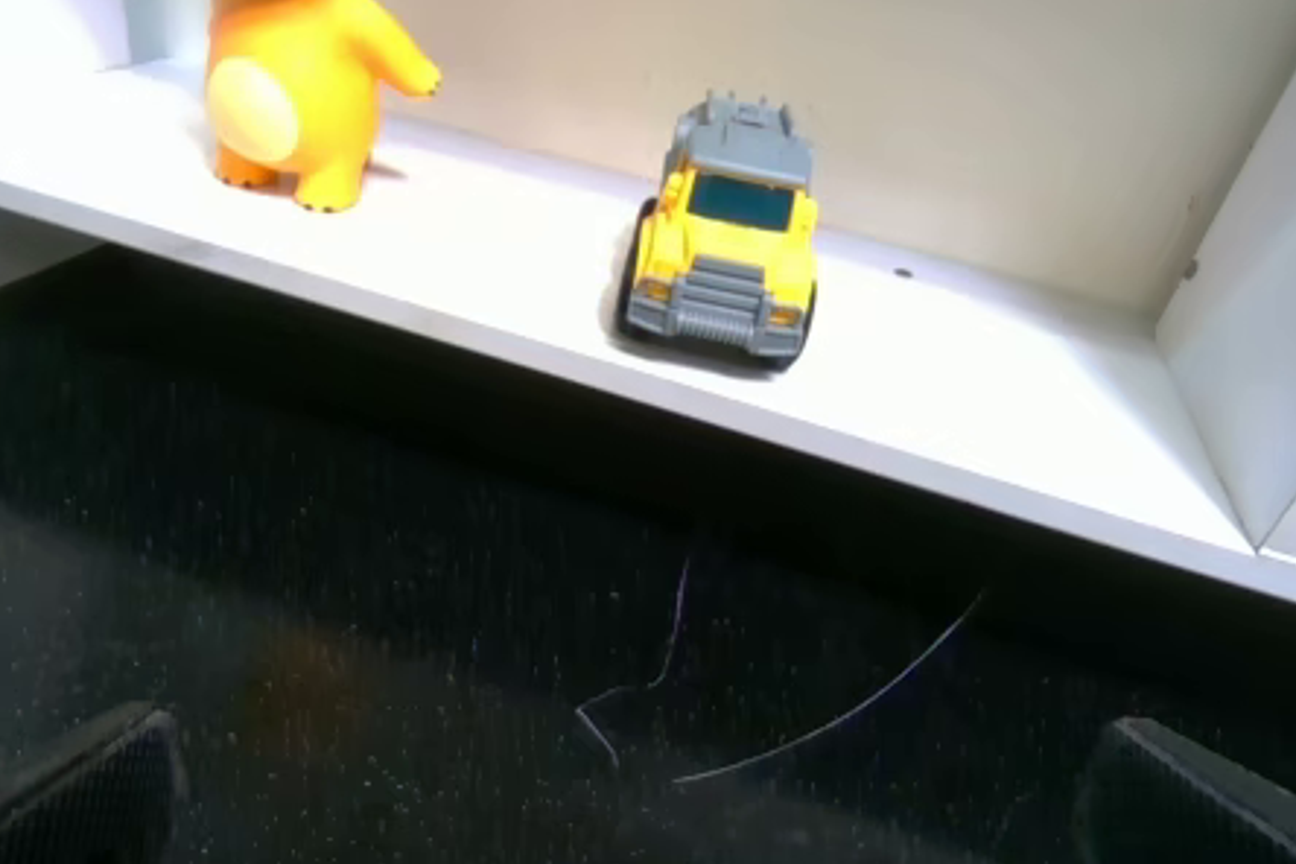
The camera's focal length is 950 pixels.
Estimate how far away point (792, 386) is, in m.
0.316
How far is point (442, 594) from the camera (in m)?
0.341
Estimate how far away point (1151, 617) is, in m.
0.392
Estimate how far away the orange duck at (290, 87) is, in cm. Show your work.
Real size ≈ 8.7 cm
Endpoints: (205, 87), (439, 87)
Size in pixels = 439 - 205 = 234 px
Depth = focal length × real size / size in pixels = 950 × 8.7 / 234 = 35.3 cm
